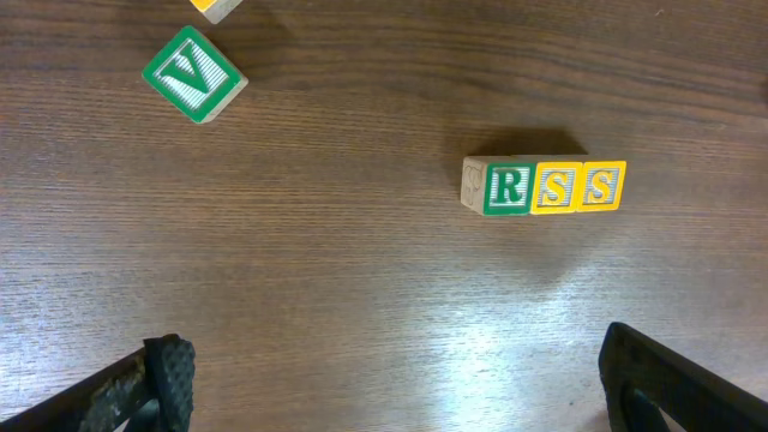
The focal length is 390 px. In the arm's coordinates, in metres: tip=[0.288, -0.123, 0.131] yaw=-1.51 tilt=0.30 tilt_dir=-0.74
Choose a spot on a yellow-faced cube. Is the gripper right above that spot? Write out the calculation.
Yellow-faced cube: at (558, 174)
Where the gripper would land: (330, 214)
Offset right in the image ≈ 0.128 m
Offset up in the image ≈ 0.026 m
Image right, in the arm's axes = (cos(yaw), sin(yaw)) = (cos(-1.51), sin(-1.51)) = (0.061, -0.998)
Image up, in the arm's axes = (-sin(yaw), cos(yaw)) = (0.998, 0.061)
Move = offset right × image right + offset up × image up = 0.128 × (0.061, -0.998) + 0.026 × (0.998, 0.061) = (0.034, -0.126) m
Goal = tip + move = (0.288, -0.123) + (0.034, -0.126) = (0.322, -0.249) m
Length of the move = √(0.034² + (-0.126)²) = 0.131 m
Lined up (within 0.02 m)? 0.131 ≥ 0.02, so no
